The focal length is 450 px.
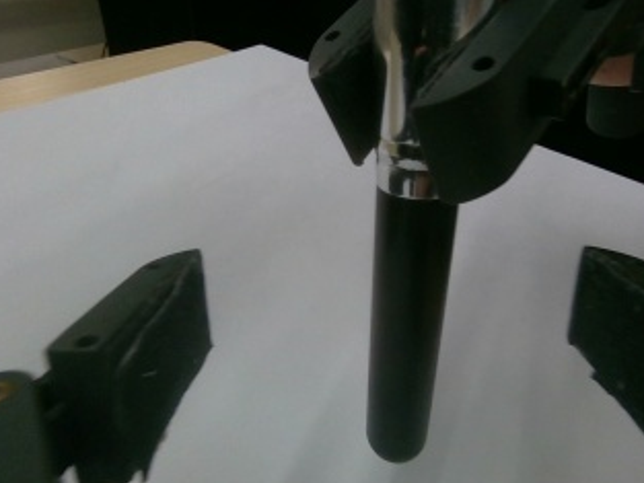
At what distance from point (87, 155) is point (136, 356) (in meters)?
0.29

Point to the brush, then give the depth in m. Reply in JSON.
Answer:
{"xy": [410, 305], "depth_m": 0.090}

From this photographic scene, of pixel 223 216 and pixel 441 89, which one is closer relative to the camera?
pixel 441 89

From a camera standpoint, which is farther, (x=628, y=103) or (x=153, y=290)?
(x=628, y=103)

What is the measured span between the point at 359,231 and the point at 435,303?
7.96 inches

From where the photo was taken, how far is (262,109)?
0.41 meters

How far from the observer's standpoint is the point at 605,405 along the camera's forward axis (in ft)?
0.69

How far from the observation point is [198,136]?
353 mm

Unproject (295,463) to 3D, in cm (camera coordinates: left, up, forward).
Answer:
(1.0, -8.5, 17.2)

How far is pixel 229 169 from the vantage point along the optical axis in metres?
0.32

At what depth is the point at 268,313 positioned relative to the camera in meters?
0.23

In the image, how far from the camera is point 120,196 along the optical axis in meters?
0.28

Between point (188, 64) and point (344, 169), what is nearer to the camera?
point (344, 169)

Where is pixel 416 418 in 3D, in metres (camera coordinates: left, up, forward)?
(-0.023, -0.043, 0.107)

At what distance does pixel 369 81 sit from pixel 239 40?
4.249 feet

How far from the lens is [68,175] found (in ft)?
0.95

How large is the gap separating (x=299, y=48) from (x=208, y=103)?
82.6 cm

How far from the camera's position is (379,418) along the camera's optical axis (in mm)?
109
